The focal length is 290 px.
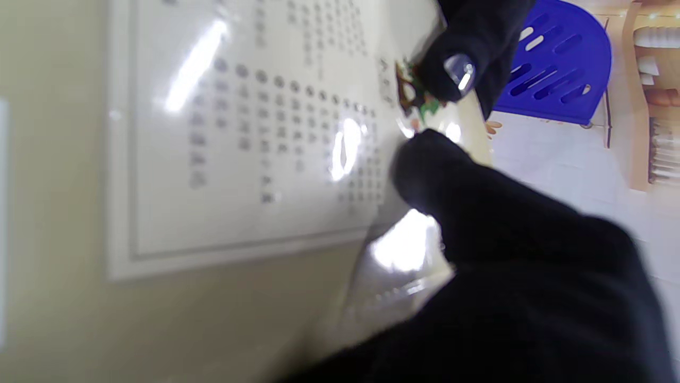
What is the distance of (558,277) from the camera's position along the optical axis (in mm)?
51

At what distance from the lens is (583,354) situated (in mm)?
43

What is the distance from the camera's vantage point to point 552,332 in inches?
1.77

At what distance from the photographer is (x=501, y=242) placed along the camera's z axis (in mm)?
63

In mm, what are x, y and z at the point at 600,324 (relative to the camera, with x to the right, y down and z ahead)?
(42, 21, 45)

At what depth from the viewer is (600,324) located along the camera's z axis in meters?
0.045

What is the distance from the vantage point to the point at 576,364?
0.139 feet

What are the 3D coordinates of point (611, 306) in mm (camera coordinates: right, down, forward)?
(45, 18, 46)

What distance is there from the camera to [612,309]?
0.046 meters

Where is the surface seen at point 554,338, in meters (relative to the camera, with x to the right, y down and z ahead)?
(0.035, 0.023, 0.044)

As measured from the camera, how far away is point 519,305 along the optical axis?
4.8cm

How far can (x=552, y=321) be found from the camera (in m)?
0.046
